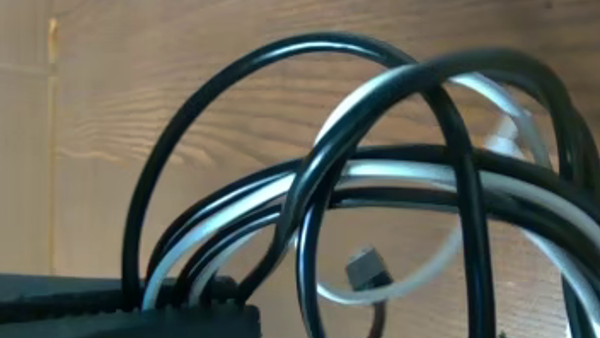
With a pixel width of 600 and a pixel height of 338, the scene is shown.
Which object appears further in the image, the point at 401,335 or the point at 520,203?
the point at 401,335

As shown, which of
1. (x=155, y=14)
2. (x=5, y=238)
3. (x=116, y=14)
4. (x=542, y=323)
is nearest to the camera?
(x=542, y=323)

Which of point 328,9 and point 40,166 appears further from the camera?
point 40,166

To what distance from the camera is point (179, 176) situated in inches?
21.51

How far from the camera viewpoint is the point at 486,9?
0.934 feet

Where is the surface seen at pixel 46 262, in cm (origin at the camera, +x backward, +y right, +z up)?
(-89.4, -40.8, -15.1)

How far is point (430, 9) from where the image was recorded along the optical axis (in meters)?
0.312

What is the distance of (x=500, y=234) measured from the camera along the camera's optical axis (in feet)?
0.897

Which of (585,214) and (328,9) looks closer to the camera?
(585,214)

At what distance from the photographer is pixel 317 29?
39.4cm

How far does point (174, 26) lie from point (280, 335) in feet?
1.063

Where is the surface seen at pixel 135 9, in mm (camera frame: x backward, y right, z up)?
(-640, -185, 179)

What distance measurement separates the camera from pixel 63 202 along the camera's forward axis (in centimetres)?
84.3

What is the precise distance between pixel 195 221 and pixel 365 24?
0.814ft

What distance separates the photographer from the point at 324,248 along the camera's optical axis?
377 mm

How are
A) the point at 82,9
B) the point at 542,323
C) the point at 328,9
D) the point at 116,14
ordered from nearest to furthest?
the point at 542,323
the point at 328,9
the point at 116,14
the point at 82,9

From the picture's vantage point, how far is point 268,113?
1.417 feet

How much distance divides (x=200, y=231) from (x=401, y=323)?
0.713 ft

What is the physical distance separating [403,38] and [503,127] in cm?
9.1

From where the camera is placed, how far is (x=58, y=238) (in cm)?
86.6

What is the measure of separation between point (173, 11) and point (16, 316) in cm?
47.5

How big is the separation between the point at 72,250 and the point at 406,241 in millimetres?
634

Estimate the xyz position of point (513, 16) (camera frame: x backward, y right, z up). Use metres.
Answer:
(-0.272, 0.105, 0.074)
